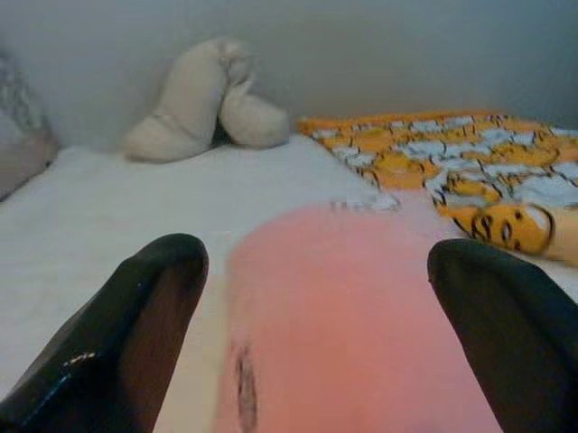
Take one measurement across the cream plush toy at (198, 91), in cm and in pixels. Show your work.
Actual size ≈ 27.5 cm
Edge pixels: (192, 49), (207, 150)
Size in the image = √((207 - 192)² + (150 - 49)²) = 102 px
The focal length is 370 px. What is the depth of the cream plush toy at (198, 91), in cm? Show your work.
Depth = focal length · actual size / size in the image = 370 · 27.5 / 102 = 99.8 cm
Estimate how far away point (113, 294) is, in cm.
6.8
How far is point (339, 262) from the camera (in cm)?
27.8
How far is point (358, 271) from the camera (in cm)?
27.0
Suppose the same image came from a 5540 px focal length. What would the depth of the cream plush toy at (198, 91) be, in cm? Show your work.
Depth = focal length · actual size / size in the image = 5540 · 27.5 / 102 = 1493.6 cm
